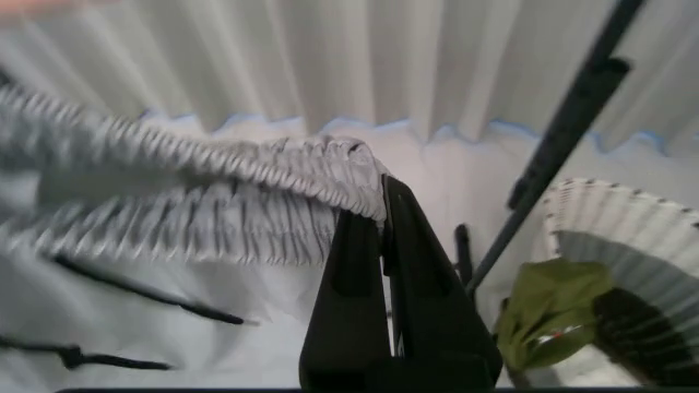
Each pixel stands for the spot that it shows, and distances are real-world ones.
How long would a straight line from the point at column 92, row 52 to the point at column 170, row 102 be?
~11.0 inches
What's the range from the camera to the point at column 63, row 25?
~43.5 inches
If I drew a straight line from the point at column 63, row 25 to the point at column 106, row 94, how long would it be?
~10.0 inches
